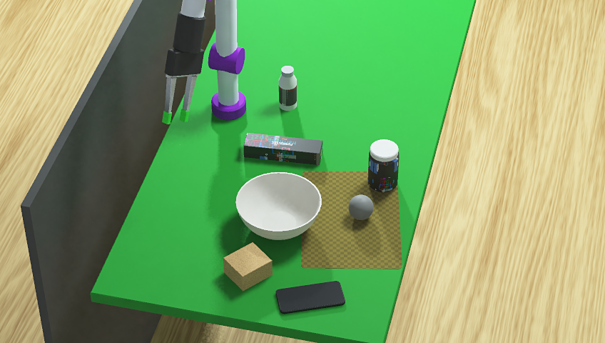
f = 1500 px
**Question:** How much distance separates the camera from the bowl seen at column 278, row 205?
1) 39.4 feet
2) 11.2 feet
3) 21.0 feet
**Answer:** 2

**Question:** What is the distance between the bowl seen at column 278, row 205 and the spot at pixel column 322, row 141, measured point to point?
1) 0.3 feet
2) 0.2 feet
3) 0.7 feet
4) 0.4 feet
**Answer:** 3

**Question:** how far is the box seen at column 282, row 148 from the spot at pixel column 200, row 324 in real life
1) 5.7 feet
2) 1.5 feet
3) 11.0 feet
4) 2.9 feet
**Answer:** 4

